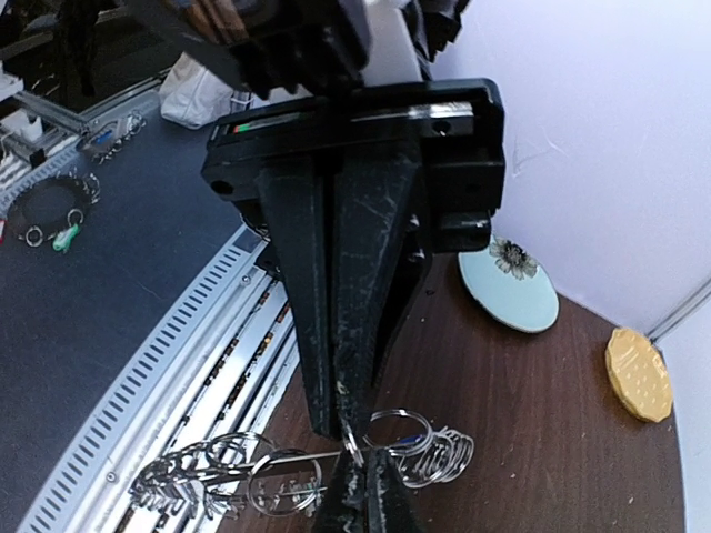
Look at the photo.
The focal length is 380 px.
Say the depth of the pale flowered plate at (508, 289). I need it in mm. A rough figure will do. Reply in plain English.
The depth is 581mm.
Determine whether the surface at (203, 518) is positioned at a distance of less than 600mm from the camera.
yes
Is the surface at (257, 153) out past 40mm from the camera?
yes
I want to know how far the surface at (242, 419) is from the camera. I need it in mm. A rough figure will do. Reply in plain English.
338mm or so.
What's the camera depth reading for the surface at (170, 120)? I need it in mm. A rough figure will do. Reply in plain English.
Its depth is about 611mm.
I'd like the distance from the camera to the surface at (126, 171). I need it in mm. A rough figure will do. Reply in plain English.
Approximately 498mm.
